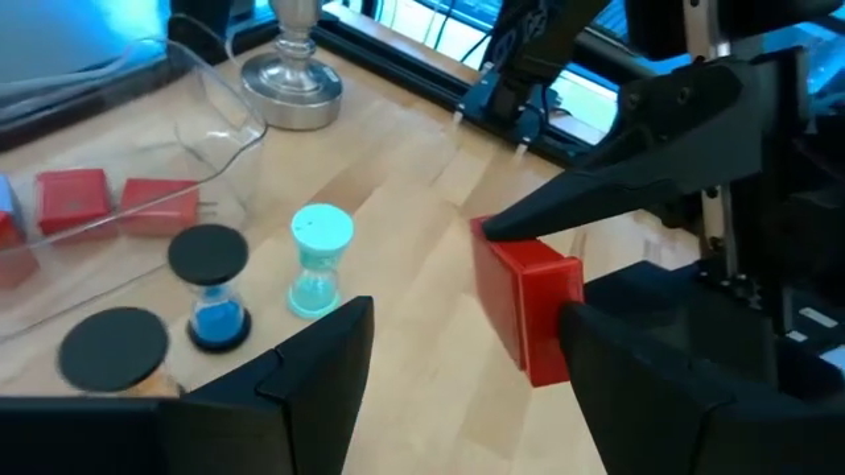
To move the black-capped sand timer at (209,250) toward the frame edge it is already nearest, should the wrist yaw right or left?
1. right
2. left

1

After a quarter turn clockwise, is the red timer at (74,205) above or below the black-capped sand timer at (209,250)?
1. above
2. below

1

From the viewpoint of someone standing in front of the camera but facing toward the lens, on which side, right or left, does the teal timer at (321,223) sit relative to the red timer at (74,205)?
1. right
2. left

2

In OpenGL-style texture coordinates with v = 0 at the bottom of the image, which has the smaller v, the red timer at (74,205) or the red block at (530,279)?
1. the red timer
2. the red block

2

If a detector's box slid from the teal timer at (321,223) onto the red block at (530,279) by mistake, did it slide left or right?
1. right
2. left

1

